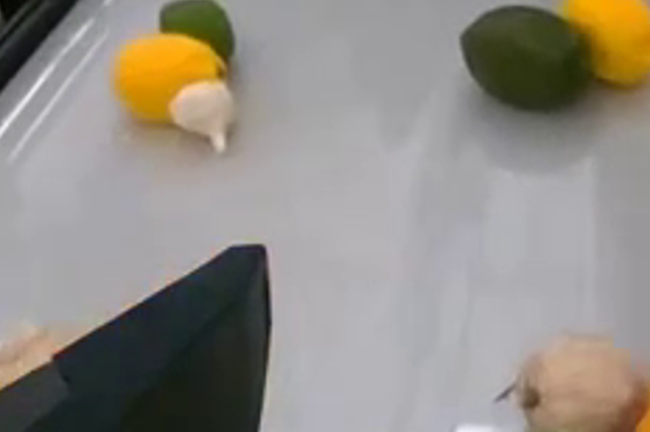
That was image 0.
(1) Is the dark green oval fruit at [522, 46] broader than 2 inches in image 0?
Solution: yep
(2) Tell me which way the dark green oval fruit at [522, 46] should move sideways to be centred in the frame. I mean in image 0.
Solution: left
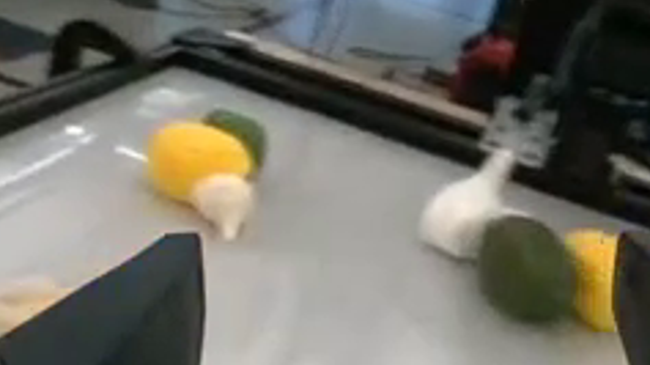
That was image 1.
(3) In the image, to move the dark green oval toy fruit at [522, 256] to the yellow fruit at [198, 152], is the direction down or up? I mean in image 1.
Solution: up
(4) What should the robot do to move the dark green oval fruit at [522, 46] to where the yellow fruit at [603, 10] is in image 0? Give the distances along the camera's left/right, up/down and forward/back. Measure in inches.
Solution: right by 2 inches, up by 1 inch, forward by 1 inch
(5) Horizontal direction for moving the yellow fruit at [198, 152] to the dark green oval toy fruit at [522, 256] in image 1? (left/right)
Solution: right
